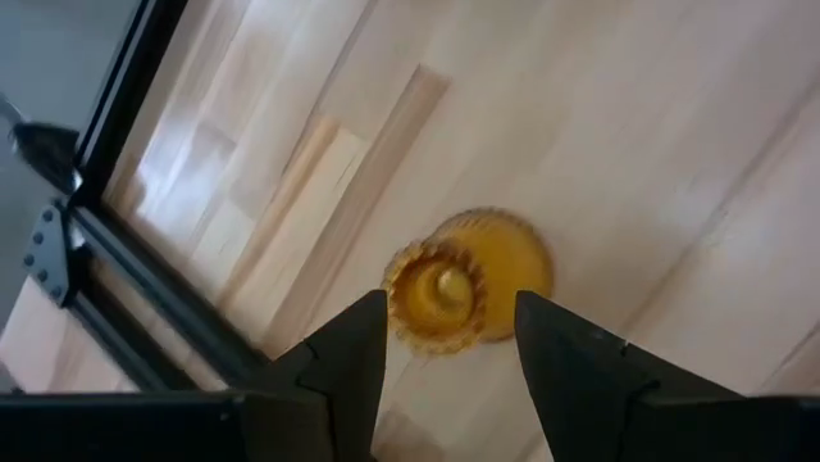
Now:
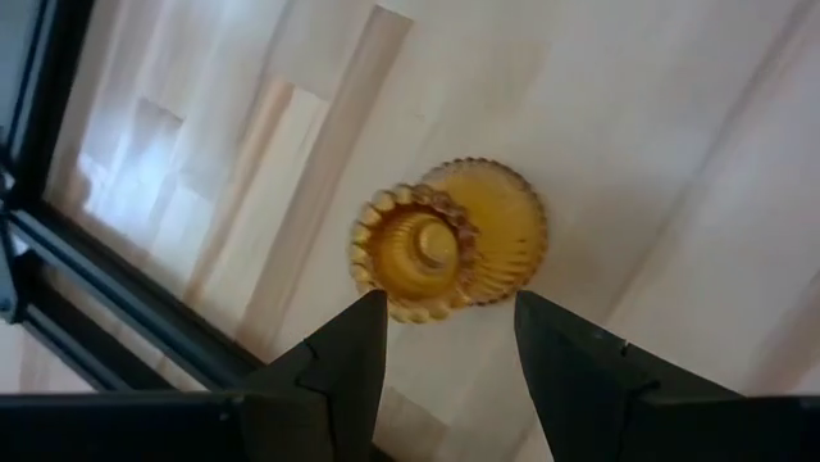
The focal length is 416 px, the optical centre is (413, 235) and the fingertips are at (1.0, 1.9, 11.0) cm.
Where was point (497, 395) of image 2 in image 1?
[499, 424]
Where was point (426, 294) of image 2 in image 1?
[441, 331]
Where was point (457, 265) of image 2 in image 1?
[470, 311]
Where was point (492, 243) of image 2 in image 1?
[503, 292]
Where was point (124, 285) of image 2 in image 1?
[165, 284]
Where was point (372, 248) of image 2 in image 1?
[400, 287]
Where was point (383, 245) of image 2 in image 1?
[410, 286]
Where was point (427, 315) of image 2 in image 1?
[440, 348]
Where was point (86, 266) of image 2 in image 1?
[133, 263]
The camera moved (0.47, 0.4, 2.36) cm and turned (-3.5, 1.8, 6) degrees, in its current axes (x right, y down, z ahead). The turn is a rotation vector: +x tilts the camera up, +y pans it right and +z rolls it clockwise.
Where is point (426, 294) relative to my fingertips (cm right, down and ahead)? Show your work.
Match in image 1: (441, 331)
Lens distortion: small, but the shift is too small to rely on once the turn is undone
Estimated depth ~ 12.8 cm
Right of the camera = (x - centre x) * depth / focal length = (426 - 413) * 12.8 / 416 = 0.4 cm
Down from the camera = (y - centre y) * depth / focal length = (294 - 235) * 12.8 / 416 = 1.8 cm
Offset = (right, down, depth) - fingertips = (0.4, 1.8, 12.8) - (1.0, 1.9, 11.0) = (-0.6, -0.1, 1.8) cm
If I closed now, would that point be between the fingertips? no
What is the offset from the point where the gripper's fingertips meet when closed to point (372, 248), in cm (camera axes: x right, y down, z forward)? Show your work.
Match in image 1: (400, 287)
Lens distortion: small
Corrected for the turn = (400, 287) rotated by (3.5, -1.8, -6) degrees = (391, 263)
Disparity in x = 391 - 372 = 19 px
Pixels from centre = 391 - 413 = -22 px
Depth = (focal length * move right - pixels from centre * move ahead) / disparity = (416 * 0.47 - (-22) * 2.36) / 19 = (195.52 - (-51.92)) / 19 = 247.44 / 19 = 13.0 cm
Right of the camera = (x - centre x) * depth / focal length = (372 - 413) * 13.0 / 416 = -1.3 cm
Down from the camera = (y - centre y) * depth / focal length = (248 - 235) * 13.0 / 416 = 0.4 cm
Offset = (right, down, depth) - fingertips = (-1.3, 0.4, 13.0) - (1.0, 1.9, 11.0) = (-2.3, -1.5, 2.0) cm
If I closed now, would that point be between the fingertips? no
